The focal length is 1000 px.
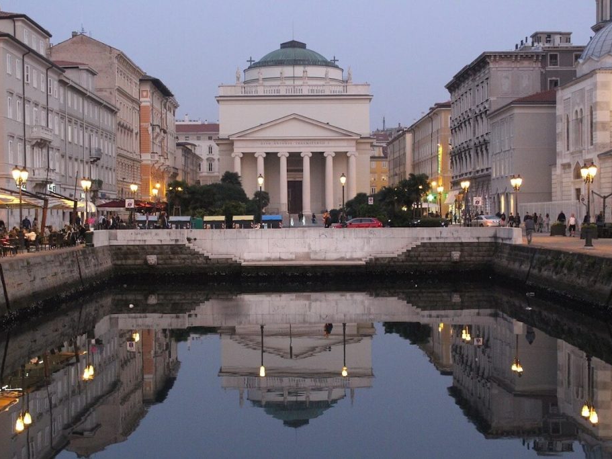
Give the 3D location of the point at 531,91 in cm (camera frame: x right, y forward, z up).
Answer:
(1778, 7925, 1088)

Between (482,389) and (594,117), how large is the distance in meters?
39.6

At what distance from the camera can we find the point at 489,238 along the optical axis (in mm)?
46843

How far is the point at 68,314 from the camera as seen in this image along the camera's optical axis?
109 ft

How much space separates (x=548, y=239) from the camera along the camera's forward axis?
49.0 meters

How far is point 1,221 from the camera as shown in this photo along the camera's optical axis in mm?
45248

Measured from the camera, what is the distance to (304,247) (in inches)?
1861

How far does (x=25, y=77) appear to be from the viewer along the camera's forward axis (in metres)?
57.3

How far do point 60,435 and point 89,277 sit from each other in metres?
23.9

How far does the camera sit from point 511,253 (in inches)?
1703

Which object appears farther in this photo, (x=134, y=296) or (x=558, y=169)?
(x=558, y=169)

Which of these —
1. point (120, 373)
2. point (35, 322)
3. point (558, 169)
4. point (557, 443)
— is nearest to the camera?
point (557, 443)

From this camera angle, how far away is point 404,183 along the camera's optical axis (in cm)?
6736

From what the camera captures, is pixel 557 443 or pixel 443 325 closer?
pixel 557 443

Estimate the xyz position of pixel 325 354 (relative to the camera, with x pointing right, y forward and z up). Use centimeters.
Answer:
(51, 2604, -325)

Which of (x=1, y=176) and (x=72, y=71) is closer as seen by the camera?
(x=1, y=176)

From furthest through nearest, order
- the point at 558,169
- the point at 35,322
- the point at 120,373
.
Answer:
the point at 558,169 → the point at 35,322 → the point at 120,373

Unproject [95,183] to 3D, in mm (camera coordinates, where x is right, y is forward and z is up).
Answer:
(-14998, 71084, 3296)

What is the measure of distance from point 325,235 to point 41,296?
1689 cm

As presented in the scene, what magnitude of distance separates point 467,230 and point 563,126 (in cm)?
2083

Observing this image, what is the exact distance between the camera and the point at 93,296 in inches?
1539

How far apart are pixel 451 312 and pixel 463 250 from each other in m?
12.9

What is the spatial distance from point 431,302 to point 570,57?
4881cm
